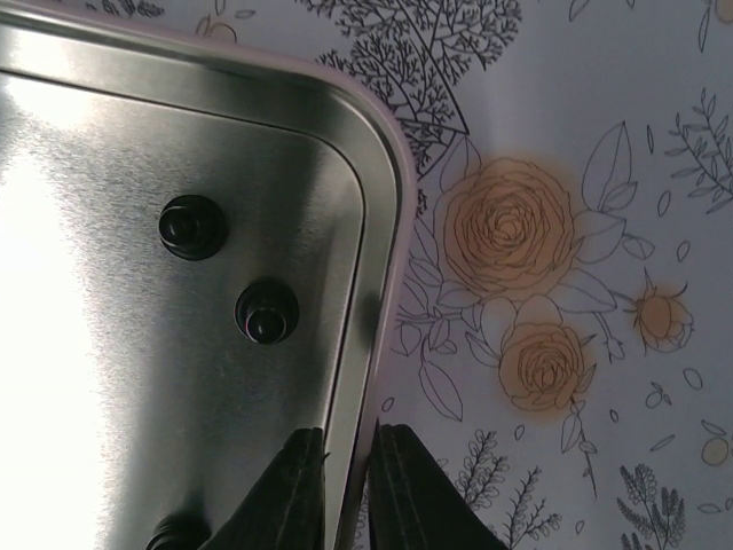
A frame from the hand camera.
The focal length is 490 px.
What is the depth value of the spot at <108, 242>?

Estimated at 0.121 m.

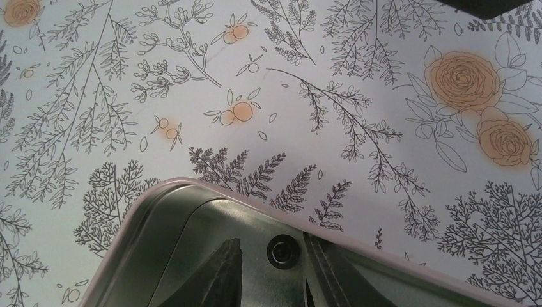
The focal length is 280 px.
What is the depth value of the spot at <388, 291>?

Estimated at 0.128 m.

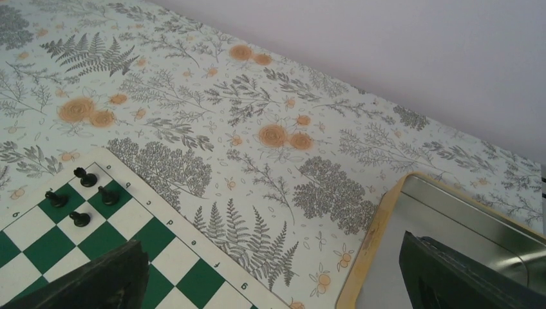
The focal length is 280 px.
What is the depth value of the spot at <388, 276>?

Estimated at 0.312 m.

